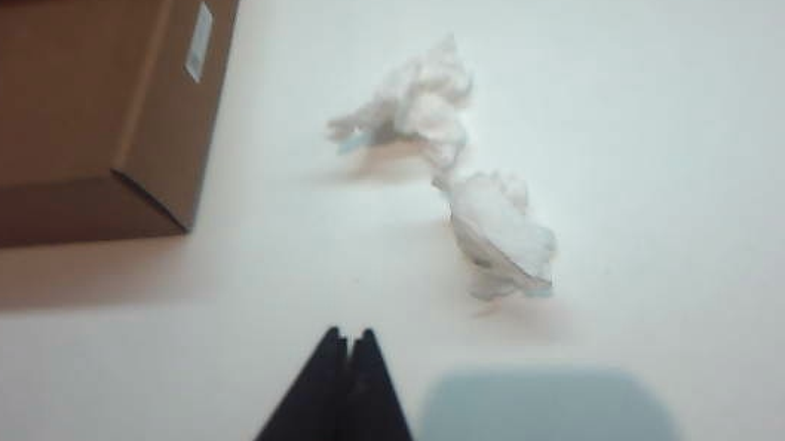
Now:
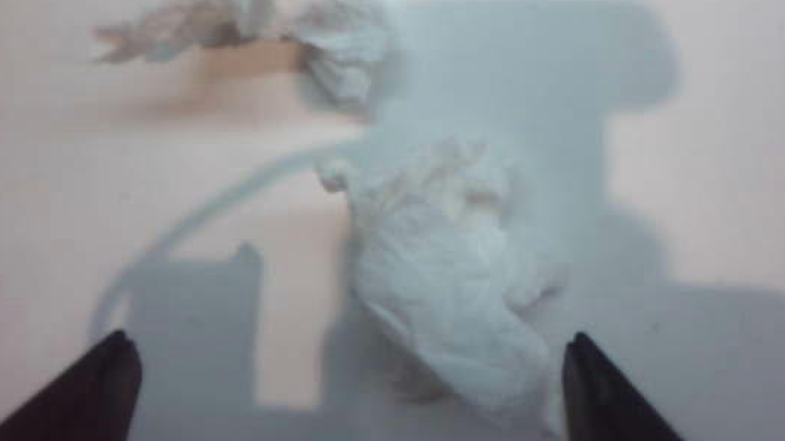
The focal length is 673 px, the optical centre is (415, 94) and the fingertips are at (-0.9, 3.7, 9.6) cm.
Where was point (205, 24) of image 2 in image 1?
[382, 118]
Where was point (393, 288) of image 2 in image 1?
[471, 208]
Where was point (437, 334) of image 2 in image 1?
[492, 225]
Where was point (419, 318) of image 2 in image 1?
[483, 218]
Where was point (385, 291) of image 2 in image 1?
[466, 210]
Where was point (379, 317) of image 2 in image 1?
[463, 222]
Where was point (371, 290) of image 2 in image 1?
[460, 210]
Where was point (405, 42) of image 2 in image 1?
[472, 140]
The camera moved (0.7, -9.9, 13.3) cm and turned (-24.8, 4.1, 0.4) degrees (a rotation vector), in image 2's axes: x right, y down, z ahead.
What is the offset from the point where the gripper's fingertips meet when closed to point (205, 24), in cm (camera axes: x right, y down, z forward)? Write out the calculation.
In image 1: (382, 118)
Lens distortion: small
Corrected for the turn = (382, 118) rotated by (24.8, -4.1, -0.4) degrees = (327, -189)
Shift in y = -189 - 24 = -213 px
Pixels from centre = -189 - 94 = -283 px
Depth = (focal length * move down - pixels from centre * move ahead) / shift = (673 * (-9.9) - (-283) * 13.3) / (-213) = (-6662.7 - (-3763.9)) / (-213) = -2898.8 / (-213) = 13.6 cm
Right of the camera = (x - centre x) * depth / focal length = (205 - 415) * 13.6 / 673 = -4.2 cm
Down from the camera = (y - centre y) * depth / focal length = (24 - 94) * 13.6 / 673 = -1.4 cm
Offset = (right, down, depth) - fingertips = (-4.2, -1.4, 13.6) - (-0.9, 3.7, 9.6) = (-3.3, -5.1, 4.0) cm
Between the fingers? no
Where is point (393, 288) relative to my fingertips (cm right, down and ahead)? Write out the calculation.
In image 1: (471, 208)
Lens distortion: small
Corrected for the turn = (471, 208) rotated by (24.8, -4.1, -0.4) degrees = (422, -89)
Shift in y = -89 - 288 = -377 px
Pixels from centre = -89 - 94 = -183 px
Depth = (focal length * move down - pixels from centre * move ahead) / shift = (673 * (-9.9) - (-183) * 13.3) / (-377) = (-6662.7 - (-2433.9)) / (-377) = -4228.8 / (-377) = 11.2 cm
Right of the camera = (x - centre x) * depth / focal length = (393 - 415) * 11.2 / 673 = -0.4 cm
Down from the camera = (y - centre y) * depth / focal length = (288 - 94) * 11.2 / 673 = 3.2 cm
Offset = (right, down, depth) - fingertips = (-0.4, 3.2, 11.2) - (-0.9, 3.7, 9.6) = (0.5, -0.5, 1.6) cm
Between the fingers? no
